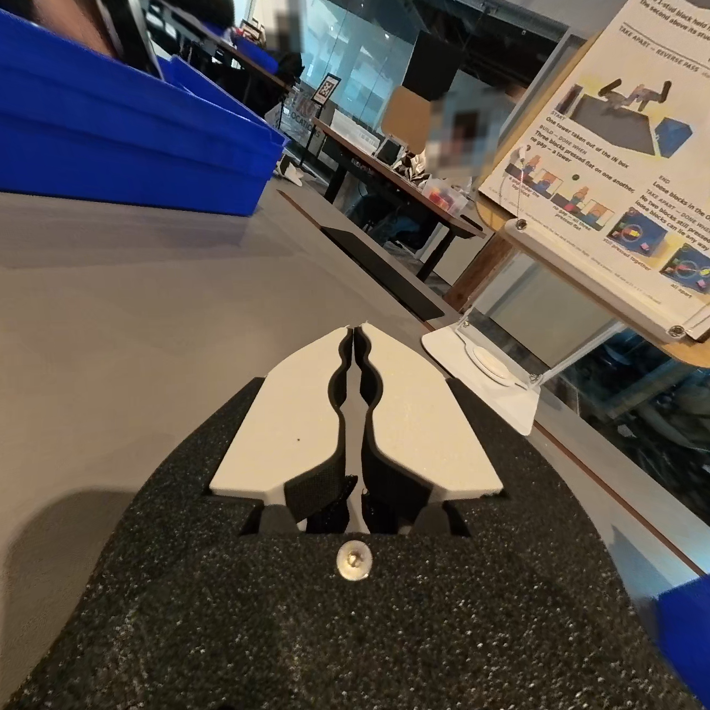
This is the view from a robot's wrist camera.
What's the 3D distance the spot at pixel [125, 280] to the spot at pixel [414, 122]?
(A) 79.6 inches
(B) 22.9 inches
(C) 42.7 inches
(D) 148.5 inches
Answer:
(A) 79.6 inches
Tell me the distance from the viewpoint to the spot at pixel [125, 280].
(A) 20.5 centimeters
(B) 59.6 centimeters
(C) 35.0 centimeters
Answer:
(A) 20.5 centimeters
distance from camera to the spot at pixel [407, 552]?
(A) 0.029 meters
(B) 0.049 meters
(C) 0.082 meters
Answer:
(B) 0.049 meters
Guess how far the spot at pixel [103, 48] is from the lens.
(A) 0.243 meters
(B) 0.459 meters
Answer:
(A) 0.243 meters
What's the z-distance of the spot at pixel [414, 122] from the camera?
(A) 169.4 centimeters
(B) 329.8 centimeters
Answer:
(A) 169.4 centimeters
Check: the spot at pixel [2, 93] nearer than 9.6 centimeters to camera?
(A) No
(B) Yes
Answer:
(A) No
